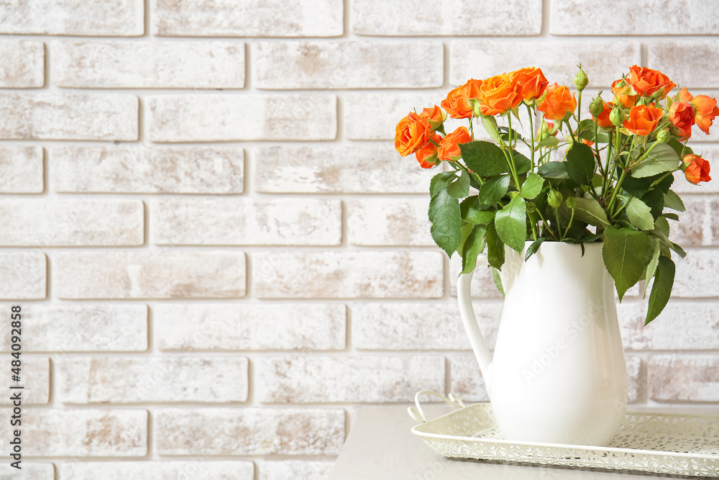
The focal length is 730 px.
(1) How far is the green leaf at column 625, row 256 from point column 584, row 16? Answer in a sentence.
Solution: Measured in 3D, the distance from the green leaf at column 625, row 256 to point column 584, row 16 is 41.9 cm.
(2) Compute the depth of the jug handle at column 472, row 321 in camera coordinates. Answer in a sentence.
Solution: From the lens, the jug handle at column 472, row 321 is about 75.3 cm away.
(3) Compare the white ceramic jug with point column 489, row 13: which one is closer to the camera? Answer in a sentence.
Solution: Between the white ceramic jug and point column 489, row 13, the one that comes first in depth is the white ceramic jug.
(4) Please verify whether the lens is less than 84 cm from the green leaf at column 625, row 256. Reply YES or NO.
Solution: YES
(5) What's the straight distance from the jug handle at column 472, row 321 over to the white ceramic jug at column 553, row 347? Answer in a sentence.
Solution: distance from the jug handle at column 472, row 321 to the white ceramic jug at column 553, row 347 is roughly 9.3 cm
(6) Give me the range from the camera to point column 170, row 257. Answer in a sentence.
Solution: From the lens, point column 170, row 257 is about 95.4 cm away.
(7) Next, the distance between point column 170, row 257 and point column 88, row 134. Answer in a sentence.
Solution: From point column 170, row 257 to point column 88, row 134 it is 19.3 cm.
